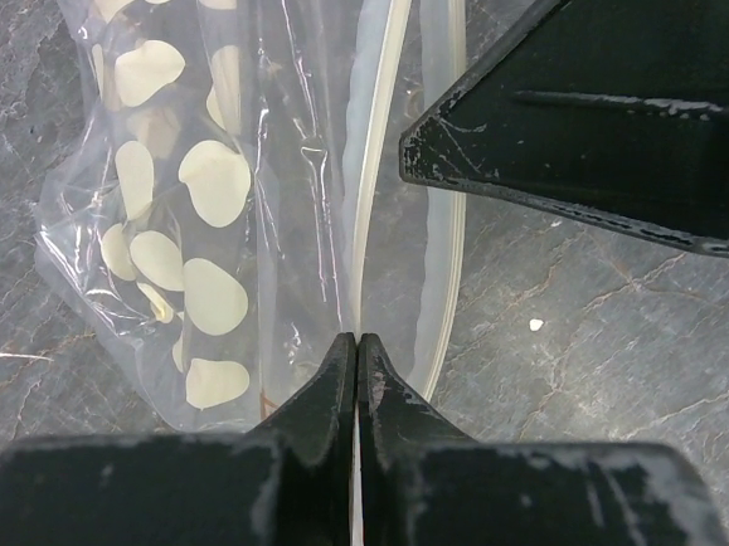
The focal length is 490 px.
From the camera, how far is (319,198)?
10.84 inches

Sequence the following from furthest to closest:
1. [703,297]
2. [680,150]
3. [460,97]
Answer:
[703,297] → [460,97] → [680,150]

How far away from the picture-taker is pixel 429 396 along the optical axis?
26.4 centimetres

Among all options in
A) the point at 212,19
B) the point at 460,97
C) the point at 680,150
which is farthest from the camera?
the point at 212,19

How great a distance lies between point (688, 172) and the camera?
0.308 ft

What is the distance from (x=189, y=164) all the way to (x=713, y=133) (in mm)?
251

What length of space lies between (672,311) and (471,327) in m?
0.106

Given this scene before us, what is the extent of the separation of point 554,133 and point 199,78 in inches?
9.21

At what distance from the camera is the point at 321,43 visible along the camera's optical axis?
0.911 ft

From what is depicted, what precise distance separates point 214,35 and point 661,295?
0.284m

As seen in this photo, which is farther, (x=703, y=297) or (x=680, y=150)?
(x=703, y=297)

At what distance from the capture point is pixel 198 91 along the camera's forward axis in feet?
0.918

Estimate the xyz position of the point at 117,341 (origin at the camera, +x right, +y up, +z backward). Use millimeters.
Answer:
(-141, -39, -279)

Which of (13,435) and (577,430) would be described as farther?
(13,435)

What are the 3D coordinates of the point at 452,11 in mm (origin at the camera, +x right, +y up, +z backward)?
(49, 144, -271)

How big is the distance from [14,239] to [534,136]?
300 mm

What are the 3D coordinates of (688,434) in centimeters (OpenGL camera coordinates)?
(17.0, -8.5, -25.4)

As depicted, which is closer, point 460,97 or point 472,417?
point 460,97

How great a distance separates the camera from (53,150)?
28.6 centimetres

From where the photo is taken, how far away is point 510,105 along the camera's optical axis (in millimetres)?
110

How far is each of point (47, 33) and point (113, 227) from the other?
12.3 centimetres

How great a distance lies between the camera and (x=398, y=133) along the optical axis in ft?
0.894

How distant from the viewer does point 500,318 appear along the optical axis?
10.37 inches
